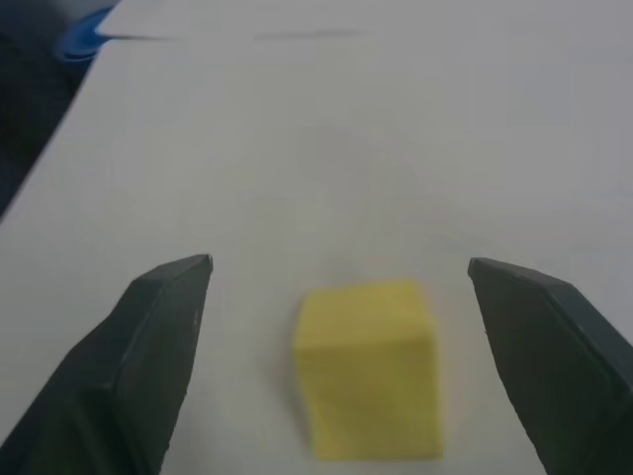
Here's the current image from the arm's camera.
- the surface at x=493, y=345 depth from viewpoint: 8.9 cm.
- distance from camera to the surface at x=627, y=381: 5.5 cm.
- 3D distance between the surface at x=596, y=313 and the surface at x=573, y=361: 1.0 cm.
